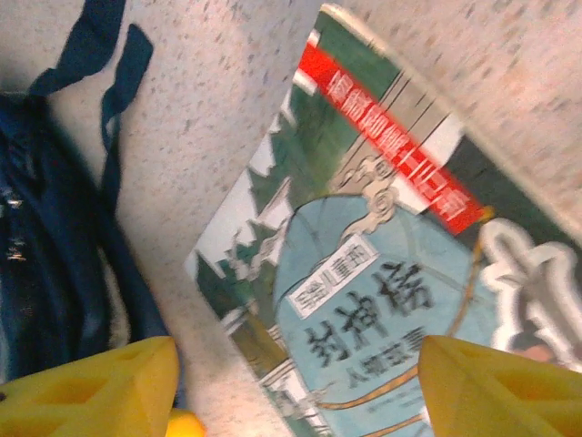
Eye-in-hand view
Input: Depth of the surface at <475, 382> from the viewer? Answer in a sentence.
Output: The camera is separated from the surface at <475, 382> by 65 millimetres.
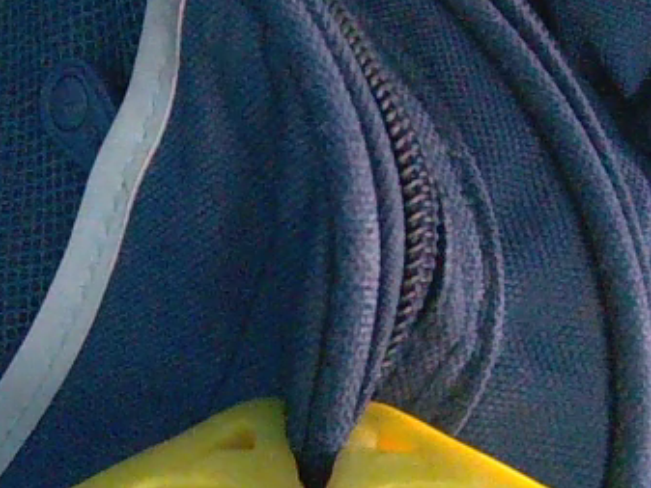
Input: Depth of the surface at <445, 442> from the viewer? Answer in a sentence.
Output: The camera is separated from the surface at <445, 442> by 82 millimetres.
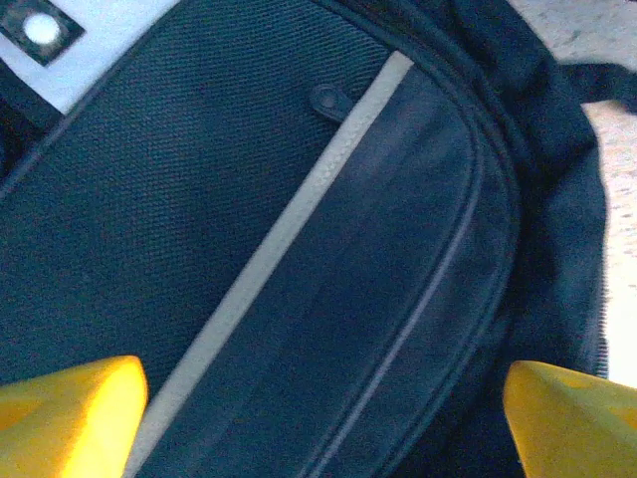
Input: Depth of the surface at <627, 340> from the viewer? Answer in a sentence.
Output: The camera is separated from the surface at <627, 340> by 203 millimetres.
